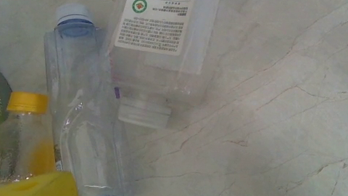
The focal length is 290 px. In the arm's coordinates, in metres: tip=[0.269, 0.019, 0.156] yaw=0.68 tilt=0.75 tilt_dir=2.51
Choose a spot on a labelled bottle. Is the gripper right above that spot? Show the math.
Labelled bottle: pixel (167, 25)
Where the gripper would land: (260, 166)
Error right in the picture ≈ -0.062 m
Error up in the picture ≈ 0.107 m
Picture right, in the arm's axes = (cos(yaw), sin(yaw)) = (cos(0.68), sin(0.68)) = (0.778, 0.629)
Picture up, in the arm's axes = (-sin(yaw), cos(yaw)) = (-0.629, 0.778)
Move = error right · picture right + error up · picture up = -0.062 · (0.778, 0.629) + 0.107 · (-0.629, 0.778) = (-0.116, 0.044) m
Target = tip + move = (0.269, 0.019) + (-0.116, 0.044) = (0.153, 0.063) m
Length of the move = √((-0.116)² + 0.044²) = 0.124 m
Lined up (within 0.02 m)? 0.124 ≥ 0.02, so no
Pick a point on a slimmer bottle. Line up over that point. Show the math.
Slimmer bottle: pixel (83, 120)
Where the gripper would land: (260, 166)
Error right in the picture ≈ -0.133 m
Error up in the picture ≈ 0.036 m
Picture right, in the arm's axes = (cos(yaw), sin(yaw)) = (cos(0.68), sin(0.68)) = (0.778, 0.629)
Picture up, in the arm's axes = (-sin(yaw), cos(yaw)) = (-0.629, 0.778)
Move = error right · picture right + error up · picture up = -0.133 · (0.778, 0.629) + 0.036 · (-0.629, 0.778) = (-0.126, -0.056) m
Target = tip + move = (0.269, 0.019) + (-0.126, -0.056) = (0.143, -0.037) m
Length of the move = √((-0.126)² + (-0.056)²) = 0.138 m
Lined up before moving (within 0.02 m)? 0.138 ≥ 0.02, so no
